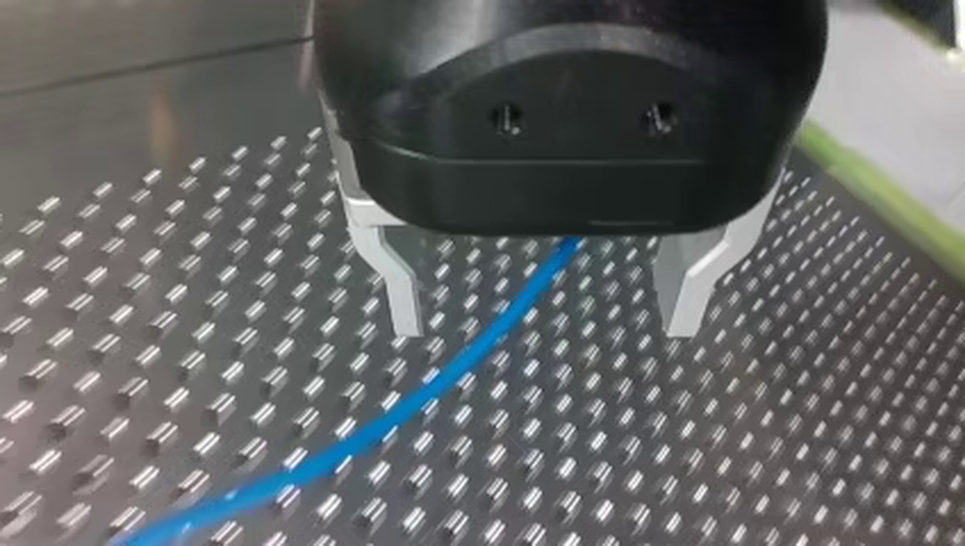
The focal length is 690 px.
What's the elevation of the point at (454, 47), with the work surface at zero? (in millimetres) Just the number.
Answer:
184
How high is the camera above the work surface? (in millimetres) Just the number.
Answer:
222
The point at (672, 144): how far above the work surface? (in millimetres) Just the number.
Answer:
181
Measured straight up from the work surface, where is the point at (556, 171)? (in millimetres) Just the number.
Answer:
172
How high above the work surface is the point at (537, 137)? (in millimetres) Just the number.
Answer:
177
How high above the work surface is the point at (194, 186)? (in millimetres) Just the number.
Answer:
0
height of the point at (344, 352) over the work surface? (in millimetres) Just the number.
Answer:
0
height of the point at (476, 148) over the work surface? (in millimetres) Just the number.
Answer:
173
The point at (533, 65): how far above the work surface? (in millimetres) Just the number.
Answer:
185
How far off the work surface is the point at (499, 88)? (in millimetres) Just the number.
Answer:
181
